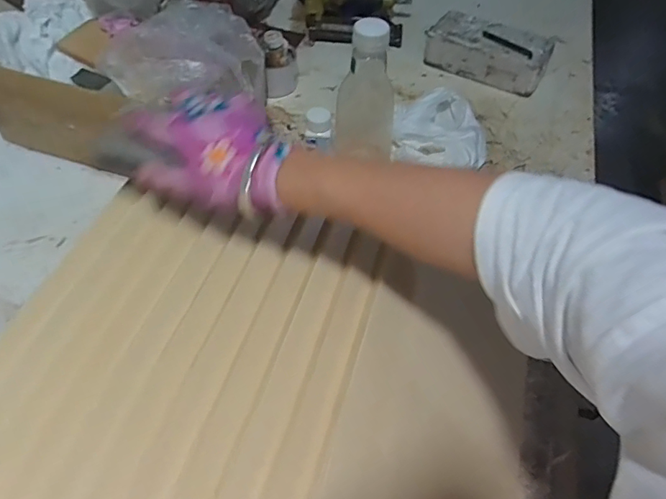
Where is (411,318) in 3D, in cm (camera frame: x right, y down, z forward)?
(7.1, 6.1, 41.8)

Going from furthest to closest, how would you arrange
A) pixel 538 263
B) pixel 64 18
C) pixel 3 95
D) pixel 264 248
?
pixel 64 18 > pixel 3 95 > pixel 264 248 > pixel 538 263

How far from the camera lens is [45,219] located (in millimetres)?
608

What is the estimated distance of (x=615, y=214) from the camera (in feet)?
0.822

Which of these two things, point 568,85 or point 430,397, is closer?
point 430,397

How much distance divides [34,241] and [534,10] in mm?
1027

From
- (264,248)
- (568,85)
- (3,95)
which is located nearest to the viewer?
(264,248)

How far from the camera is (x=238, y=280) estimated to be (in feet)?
1.366

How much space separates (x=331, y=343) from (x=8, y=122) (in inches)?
23.13

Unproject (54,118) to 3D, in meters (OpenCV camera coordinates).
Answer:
(-0.365, -0.172, 0.626)

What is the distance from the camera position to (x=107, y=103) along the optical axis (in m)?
0.581

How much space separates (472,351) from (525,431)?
0.305 feet

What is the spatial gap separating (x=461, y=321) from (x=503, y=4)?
0.883 m

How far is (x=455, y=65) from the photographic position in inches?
33.88

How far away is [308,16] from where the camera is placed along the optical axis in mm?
939

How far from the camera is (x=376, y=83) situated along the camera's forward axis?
0.567 meters

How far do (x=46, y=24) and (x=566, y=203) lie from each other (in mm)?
744

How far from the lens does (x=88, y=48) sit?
0.686m

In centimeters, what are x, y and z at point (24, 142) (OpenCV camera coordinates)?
(-43.8, -15.3, 68.1)

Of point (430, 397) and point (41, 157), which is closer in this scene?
point (430, 397)

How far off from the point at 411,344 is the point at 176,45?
0.473 meters

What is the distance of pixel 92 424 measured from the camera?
1.140 feet

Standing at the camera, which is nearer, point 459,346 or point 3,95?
point 459,346
